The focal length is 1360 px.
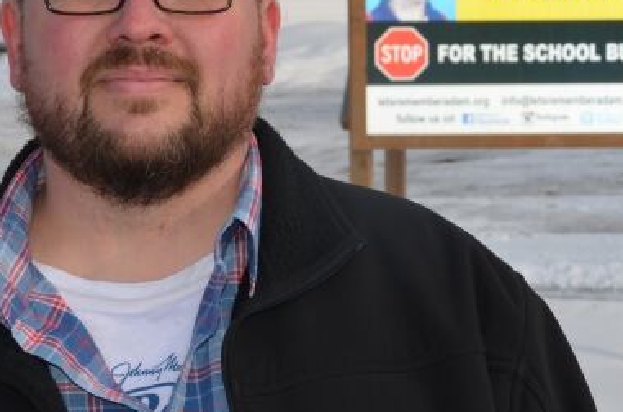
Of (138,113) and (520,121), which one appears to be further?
(520,121)

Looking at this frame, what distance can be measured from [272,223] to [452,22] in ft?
12.0

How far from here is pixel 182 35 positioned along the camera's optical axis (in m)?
2.24

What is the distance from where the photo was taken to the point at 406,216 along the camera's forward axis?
2.40 meters

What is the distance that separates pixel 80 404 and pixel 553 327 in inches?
31.0

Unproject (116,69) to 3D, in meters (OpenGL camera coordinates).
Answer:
(-0.31, 0.22, -2.20)

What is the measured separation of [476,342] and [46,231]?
77cm

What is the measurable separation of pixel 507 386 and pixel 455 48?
3740 millimetres

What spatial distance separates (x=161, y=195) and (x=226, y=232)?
13 centimetres

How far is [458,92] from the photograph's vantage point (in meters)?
5.78

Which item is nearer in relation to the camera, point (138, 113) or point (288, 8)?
point (138, 113)

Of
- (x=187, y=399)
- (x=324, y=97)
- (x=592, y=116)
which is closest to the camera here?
(x=187, y=399)

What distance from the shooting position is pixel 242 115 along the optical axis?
2.30m

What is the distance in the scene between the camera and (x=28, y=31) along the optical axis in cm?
229

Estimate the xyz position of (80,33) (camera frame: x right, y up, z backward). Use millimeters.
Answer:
(-375, 281, -2222)

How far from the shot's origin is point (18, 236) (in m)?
2.29

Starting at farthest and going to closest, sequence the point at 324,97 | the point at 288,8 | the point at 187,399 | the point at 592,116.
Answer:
1. the point at 288,8
2. the point at 324,97
3. the point at 592,116
4. the point at 187,399

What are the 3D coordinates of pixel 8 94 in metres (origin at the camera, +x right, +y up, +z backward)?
(-3.87, 1.44, -17.54)

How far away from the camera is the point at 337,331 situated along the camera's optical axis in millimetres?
2133

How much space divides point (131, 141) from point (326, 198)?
1.16ft

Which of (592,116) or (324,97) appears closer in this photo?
(592,116)

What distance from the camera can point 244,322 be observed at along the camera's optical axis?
211cm

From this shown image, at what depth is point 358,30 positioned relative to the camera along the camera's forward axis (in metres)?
5.72
